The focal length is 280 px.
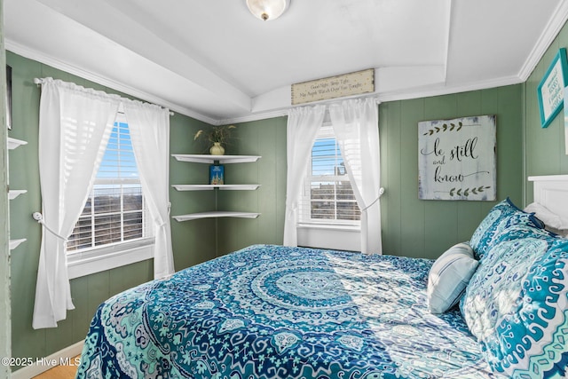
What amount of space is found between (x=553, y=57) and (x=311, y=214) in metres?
2.42

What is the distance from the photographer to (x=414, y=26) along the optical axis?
204cm

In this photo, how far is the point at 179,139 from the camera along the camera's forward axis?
3.34 m

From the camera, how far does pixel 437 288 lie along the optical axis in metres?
1.35

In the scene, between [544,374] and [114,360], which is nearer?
[544,374]

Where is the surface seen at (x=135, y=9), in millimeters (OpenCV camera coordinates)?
(-979, -1187, 1864)

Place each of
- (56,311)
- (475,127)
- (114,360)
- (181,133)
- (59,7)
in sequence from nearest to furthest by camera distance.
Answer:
(114,360), (59,7), (56,311), (475,127), (181,133)

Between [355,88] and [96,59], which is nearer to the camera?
[96,59]

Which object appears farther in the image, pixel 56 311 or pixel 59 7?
pixel 56 311

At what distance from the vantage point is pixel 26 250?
203 cm

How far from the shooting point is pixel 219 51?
2.42 m

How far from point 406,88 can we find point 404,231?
1.41 meters

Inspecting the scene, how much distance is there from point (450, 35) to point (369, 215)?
5.59ft

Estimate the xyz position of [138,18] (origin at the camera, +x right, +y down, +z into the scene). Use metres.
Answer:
(-1.00, -1.18, 1.94)

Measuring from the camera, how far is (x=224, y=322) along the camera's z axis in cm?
126

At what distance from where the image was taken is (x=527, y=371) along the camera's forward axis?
0.76m

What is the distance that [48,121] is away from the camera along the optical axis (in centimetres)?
211

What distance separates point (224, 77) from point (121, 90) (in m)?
0.98

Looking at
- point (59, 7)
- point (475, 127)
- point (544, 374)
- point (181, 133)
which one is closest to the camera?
point (544, 374)

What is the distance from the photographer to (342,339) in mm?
1136

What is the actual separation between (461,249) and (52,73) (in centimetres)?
306

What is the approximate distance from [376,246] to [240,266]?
1526mm

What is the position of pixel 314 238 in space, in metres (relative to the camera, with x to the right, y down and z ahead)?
(0.36, 0.58, 3.34)
